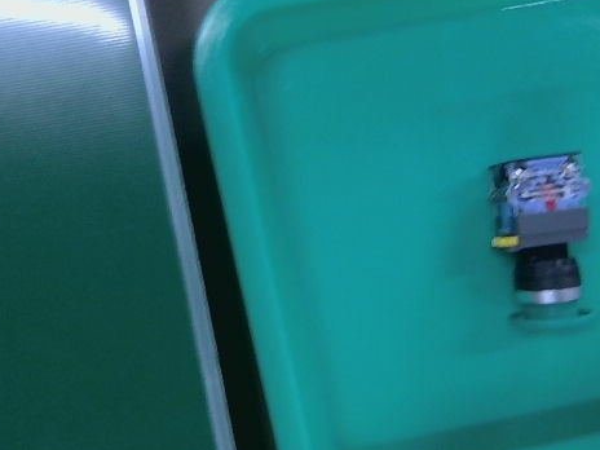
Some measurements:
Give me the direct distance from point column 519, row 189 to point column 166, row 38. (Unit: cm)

16.9cm

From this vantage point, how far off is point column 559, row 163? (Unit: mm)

253mm

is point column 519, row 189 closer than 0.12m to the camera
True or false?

False

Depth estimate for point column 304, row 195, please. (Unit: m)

0.280m

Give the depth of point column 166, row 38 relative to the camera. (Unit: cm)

27.3cm

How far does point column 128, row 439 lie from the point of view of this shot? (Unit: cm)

21.8cm

